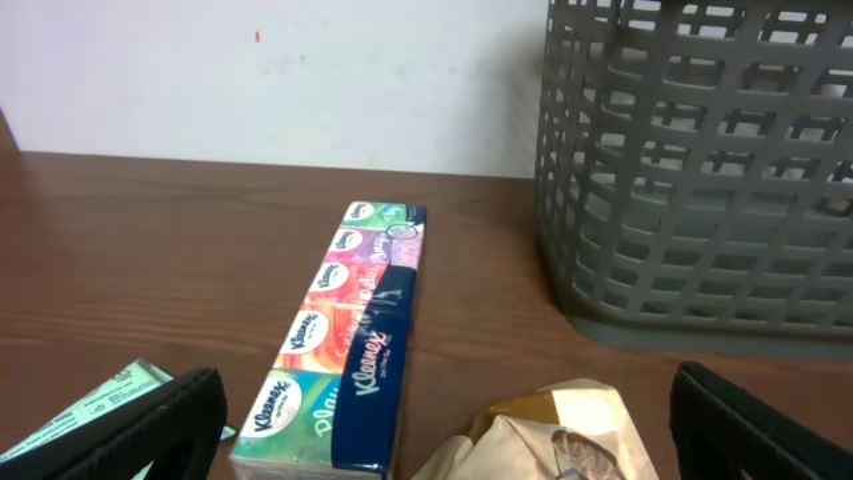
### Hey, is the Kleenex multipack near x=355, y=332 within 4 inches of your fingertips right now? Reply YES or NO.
NO

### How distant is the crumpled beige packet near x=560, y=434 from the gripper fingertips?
0.149 meters

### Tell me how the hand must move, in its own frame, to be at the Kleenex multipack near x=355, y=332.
left 0.046 meters, down 0.094 meters, forward 0.141 meters

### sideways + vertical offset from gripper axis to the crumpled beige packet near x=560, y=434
right 0.065 meters, down 0.108 meters

